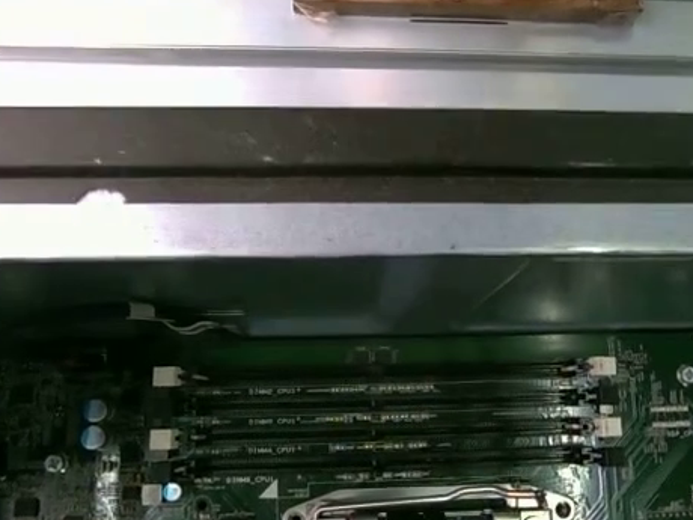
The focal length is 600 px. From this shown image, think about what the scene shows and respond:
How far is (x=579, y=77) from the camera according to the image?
268 mm

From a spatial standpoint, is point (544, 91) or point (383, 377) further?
point (544, 91)

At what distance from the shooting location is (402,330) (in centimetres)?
20.3

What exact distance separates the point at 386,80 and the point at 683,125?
204mm

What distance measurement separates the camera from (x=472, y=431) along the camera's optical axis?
8.14 inches

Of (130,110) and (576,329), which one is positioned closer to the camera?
(130,110)

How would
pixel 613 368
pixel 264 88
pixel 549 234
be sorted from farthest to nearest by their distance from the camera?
1. pixel 264 88
2. pixel 613 368
3. pixel 549 234

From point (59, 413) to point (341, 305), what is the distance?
0.114 m

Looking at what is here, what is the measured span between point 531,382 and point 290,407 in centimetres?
8.7

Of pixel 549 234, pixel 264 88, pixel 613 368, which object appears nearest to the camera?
pixel 549 234

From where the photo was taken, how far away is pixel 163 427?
0.193 meters

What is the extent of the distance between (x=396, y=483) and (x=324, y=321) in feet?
0.208

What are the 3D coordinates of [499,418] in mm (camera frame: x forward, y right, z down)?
(208, 55, 57)

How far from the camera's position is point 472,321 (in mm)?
193

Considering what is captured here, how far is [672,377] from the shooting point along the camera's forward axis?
214 millimetres

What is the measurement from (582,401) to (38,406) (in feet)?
0.625

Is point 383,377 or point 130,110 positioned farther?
point 383,377

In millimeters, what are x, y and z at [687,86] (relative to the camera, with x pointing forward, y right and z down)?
(266, 155, -79)

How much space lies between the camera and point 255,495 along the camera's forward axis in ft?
0.667

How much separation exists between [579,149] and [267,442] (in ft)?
0.538

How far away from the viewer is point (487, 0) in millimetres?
267

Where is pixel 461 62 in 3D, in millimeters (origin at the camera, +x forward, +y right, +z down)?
(270, 52, -88)

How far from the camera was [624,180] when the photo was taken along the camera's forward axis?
0.074 meters
